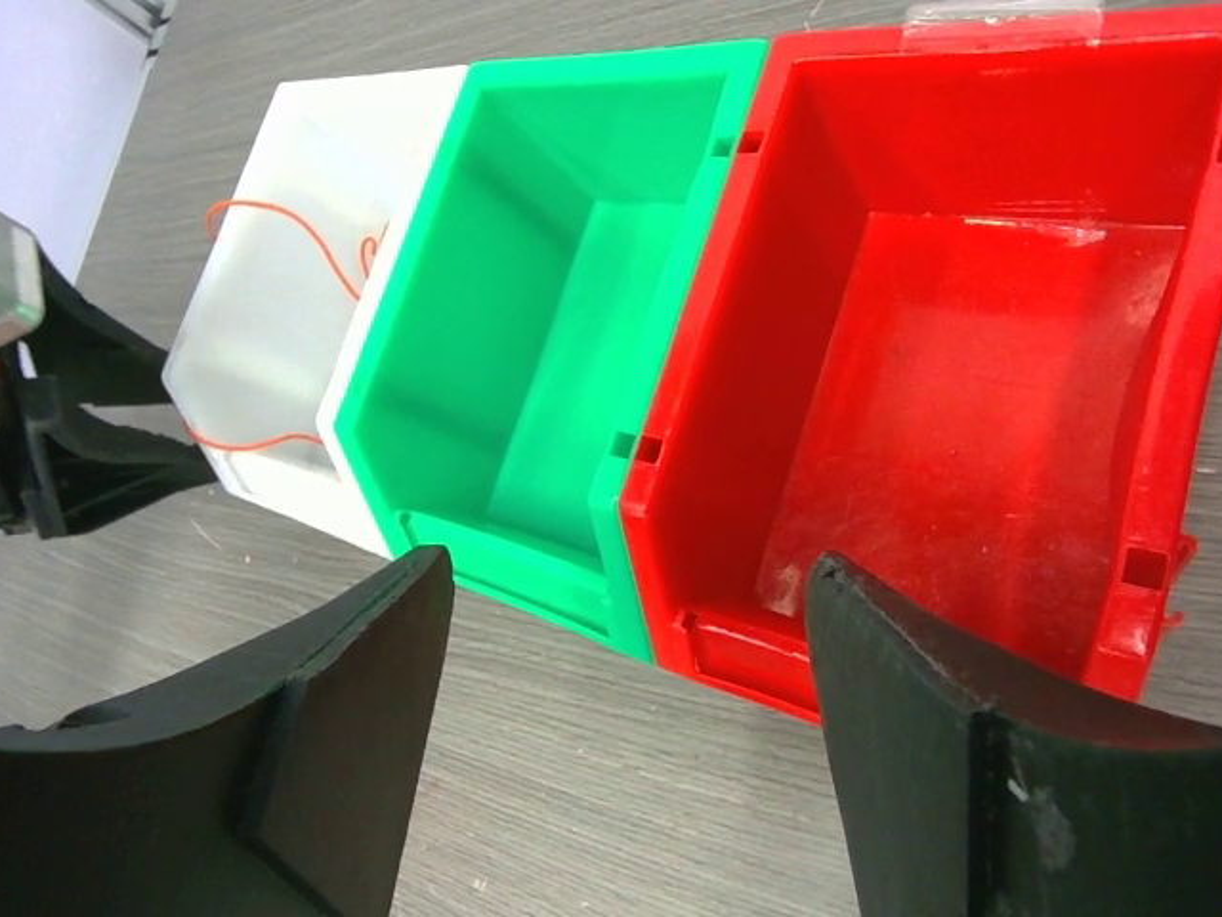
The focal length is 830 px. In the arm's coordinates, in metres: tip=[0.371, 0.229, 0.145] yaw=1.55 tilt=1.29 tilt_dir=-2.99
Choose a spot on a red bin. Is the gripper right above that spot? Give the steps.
Red bin: at (995, 209)
Going straight down, the gripper lands at: (788, 637)
Gap right in the picture: about 0.067 m
Gap up in the picture: about 0.132 m
Picture right, in the arm's axes = (cos(yaw), sin(yaw)) = (cos(1.55), sin(1.55)) = (0.021, 1.000)
Picture up, in the arm's axes = (-sin(yaw), cos(yaw)) = (-1.000, 0.021)
Move = gap right * picture right + gap up * picture up = 0.067 * (0.021, 1.000) + 0.132 * (-1.000, 0.021) = (-0.131, 0.070) m
New position = tip + move = (0.371, 0.229) + (-0.131, 0.070) = (0.240, 0.299) m
Distance to move = sqrt((-0.131)^2 + 0.070^2) = 0.149 m
Lined up (within 0.02 m)? 0.149 >= 0.02, so no
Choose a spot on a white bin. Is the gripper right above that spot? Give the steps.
White bin: at (342, 153)
Going straight down, the gripper lands at: (788, 637)
Gap right in the picture: about -0.193 m
Gap up in the picture: about 0.234 m
Picture right, in the arm's axes = (cos(yaw), sin(yaw)) = (cos(1.55), sin(1.55)) = (0.021, 1.000)
Picture up, in the arm's axes = (-sin(yaw), cos(yaw)) = (-1.000, 0.021)
Move = gap right * picture right + gap up * picture up = -0.193 * (0.021, 1.000) + 0.234 * (-1.000, 0.021) = (-0.238, -0.188) m
New position = tip + move = (0.371, 0.229) + (-0.238, -0.188) = (0.133, 0.041) m
Distance to move = sqrt((-0.238)^2 + (-0.188)^2) = 0.303 m
Lined up (within 0.02 m)? 0.303 >= 0.02, so no
